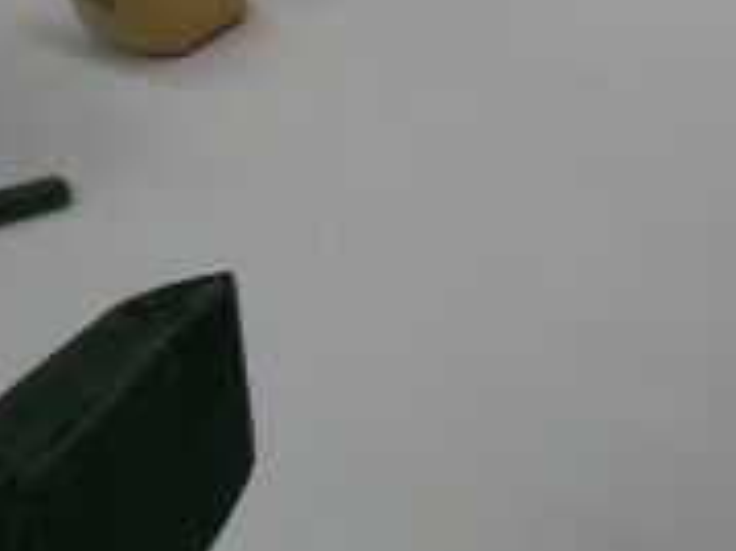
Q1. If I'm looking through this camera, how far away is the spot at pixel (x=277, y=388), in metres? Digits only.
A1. 0.272

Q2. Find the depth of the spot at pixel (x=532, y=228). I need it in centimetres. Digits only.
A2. 30.1

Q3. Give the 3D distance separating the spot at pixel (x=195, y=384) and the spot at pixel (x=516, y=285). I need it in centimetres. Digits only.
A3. 20.6

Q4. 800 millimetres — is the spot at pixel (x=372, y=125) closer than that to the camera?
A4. Yes

